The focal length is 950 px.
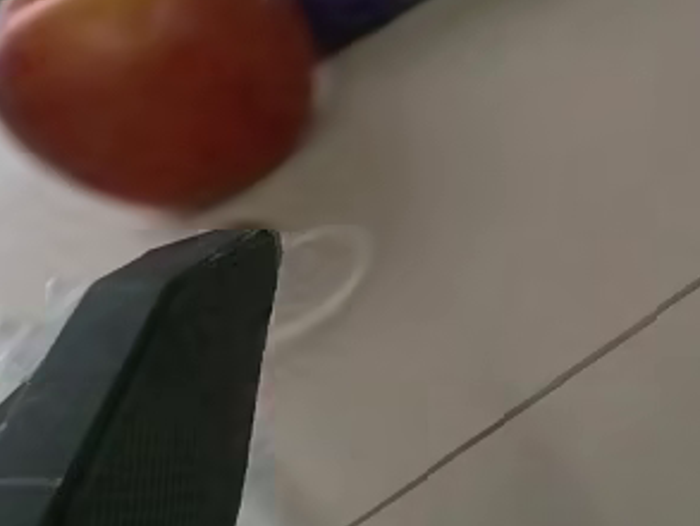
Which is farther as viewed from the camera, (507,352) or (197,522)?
(507,352)

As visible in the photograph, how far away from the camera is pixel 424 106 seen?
280 millimetres

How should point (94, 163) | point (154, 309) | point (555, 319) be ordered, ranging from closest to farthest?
point (154, 309)
point (555, 319)
point (94, 163)

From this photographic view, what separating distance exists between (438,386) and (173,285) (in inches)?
4.78

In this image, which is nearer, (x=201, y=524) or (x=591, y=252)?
(x=201, y=524)

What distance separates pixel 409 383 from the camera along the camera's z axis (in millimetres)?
199

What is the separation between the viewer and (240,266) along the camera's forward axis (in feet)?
0.313

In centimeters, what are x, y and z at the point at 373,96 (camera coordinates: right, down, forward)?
(0.8, -5.3, 29.9)

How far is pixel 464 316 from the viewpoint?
0.673 ft

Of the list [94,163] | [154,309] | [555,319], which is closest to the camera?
[154,309]

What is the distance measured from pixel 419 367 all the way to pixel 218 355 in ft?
0.391

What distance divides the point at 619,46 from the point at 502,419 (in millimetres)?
124

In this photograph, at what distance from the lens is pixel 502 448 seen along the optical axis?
175 millimetres

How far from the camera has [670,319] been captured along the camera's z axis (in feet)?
0.574

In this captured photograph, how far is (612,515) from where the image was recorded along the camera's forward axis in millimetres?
152

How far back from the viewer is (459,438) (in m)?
0.182

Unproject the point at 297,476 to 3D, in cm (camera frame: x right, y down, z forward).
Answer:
(-1.0, 4.3, 19.6)

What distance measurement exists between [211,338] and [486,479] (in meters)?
0.100

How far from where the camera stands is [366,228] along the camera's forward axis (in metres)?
0.250

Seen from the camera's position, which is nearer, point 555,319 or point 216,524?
point 216,524

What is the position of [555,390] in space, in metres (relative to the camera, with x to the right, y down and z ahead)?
(0.039, 0.024, 0.178)

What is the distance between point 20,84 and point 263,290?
18.4 cm

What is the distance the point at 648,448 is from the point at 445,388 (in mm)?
48
